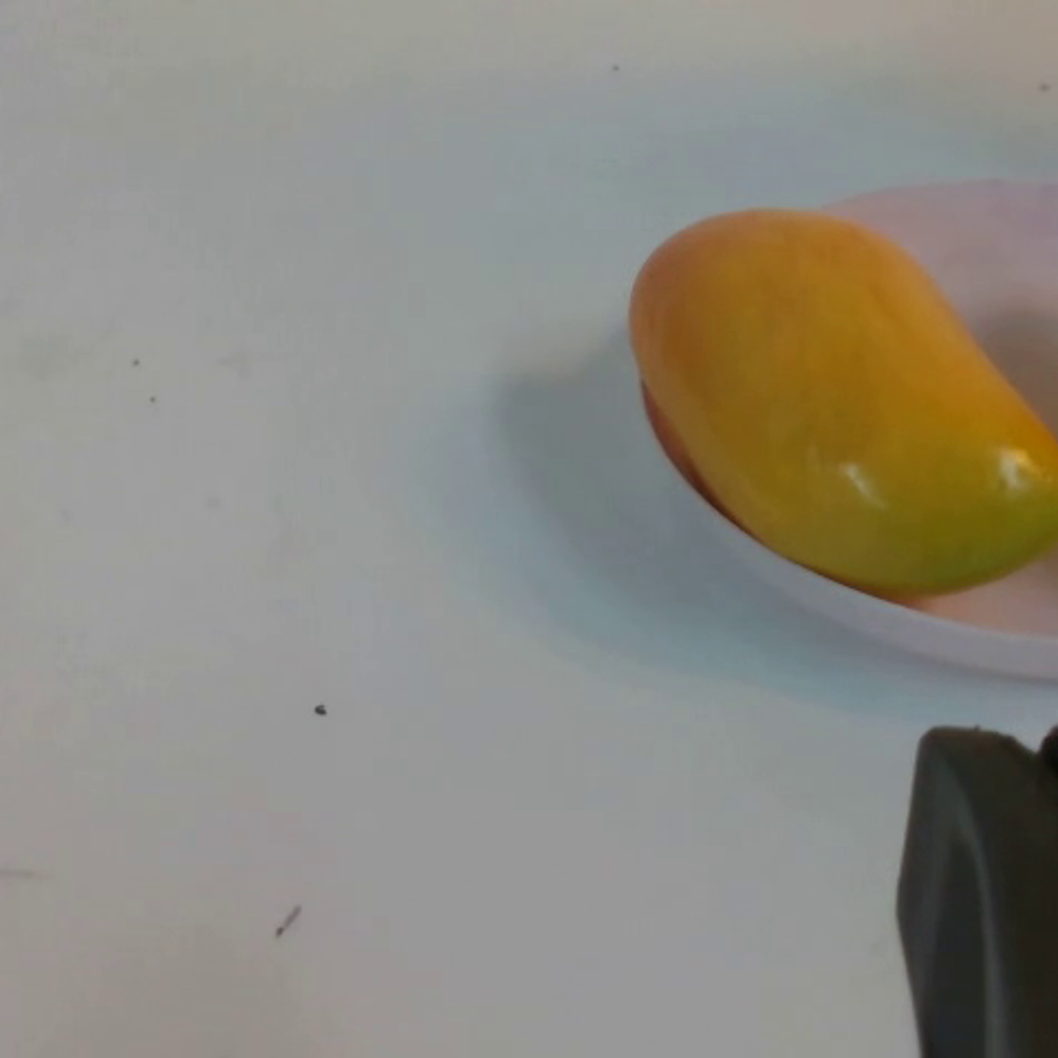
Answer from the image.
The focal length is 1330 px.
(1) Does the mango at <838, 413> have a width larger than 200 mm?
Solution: no
